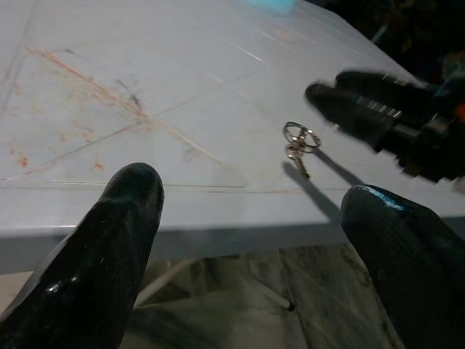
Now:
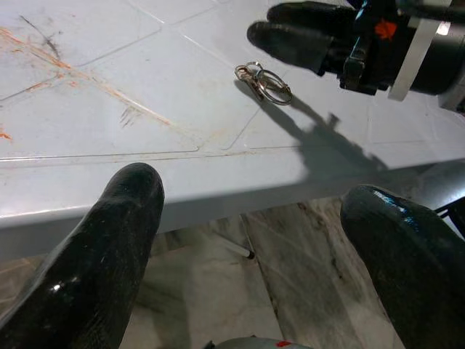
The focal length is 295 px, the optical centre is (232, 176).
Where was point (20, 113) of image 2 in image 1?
[110, 149]
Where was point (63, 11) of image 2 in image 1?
[146, 75]
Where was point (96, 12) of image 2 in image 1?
[170, 75]
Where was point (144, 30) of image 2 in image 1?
[205, 88]
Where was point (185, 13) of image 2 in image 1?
[240, 74]
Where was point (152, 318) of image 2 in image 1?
out of view
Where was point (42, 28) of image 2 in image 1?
[130, 88]
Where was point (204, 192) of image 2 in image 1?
[247, 222]
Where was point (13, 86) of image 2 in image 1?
[107, 130]
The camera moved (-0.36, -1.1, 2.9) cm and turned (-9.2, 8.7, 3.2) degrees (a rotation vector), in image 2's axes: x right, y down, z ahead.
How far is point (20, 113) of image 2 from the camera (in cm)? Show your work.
In image 1: (110, 149)
Lens distortion: small
With the camera's turn undone = (110, 149) rotated by (9.2, -8.7, -3.2) degrees = (46, 105)
Parallax in x = 46 - 20 = 26 px
Pixels from centre = 46 - 232 = -186 px
Depth = (focal length * move right - pixels from centre * move ahead) / parallax = (295 * (-0.36) - (-186) * 2.9) / 26 = (-106.2 - (-539.4)) / 26 = 433.2 / 26 = 16.7 cm
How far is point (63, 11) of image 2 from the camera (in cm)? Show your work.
In image 1: (146, 75)
Lens distortion: small
With the camera's turn undone = (146, 75) rotated by (9.2, -8.7, -3.2) degrees = (78, 17)
Parallax in x = 78 - 63 = 15 px
Pixels from centre = 78 - 232 = -154 px
Depth = (focal length * move right - pixels from centre * move ahead) / parallax = (295 * (-0.36) - (-154) * 2.9) / 15 = (-106.2 - (-446.6)) / 15 = 340.4 / 15 = 22.7 cm
